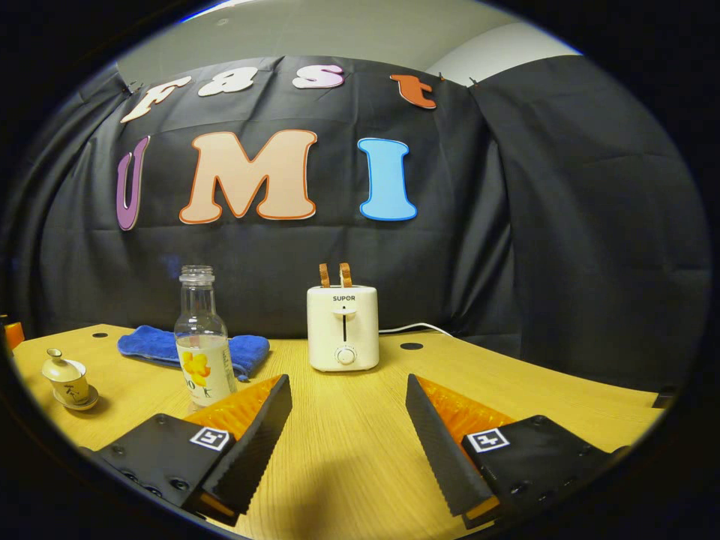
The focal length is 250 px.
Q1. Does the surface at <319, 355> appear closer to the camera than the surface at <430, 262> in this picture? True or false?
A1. True

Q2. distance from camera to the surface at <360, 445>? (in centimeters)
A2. 18

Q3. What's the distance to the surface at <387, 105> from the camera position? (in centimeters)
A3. 63

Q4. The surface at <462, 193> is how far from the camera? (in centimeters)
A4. 64

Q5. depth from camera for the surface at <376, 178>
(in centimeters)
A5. 62

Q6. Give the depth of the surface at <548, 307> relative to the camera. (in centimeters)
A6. 49

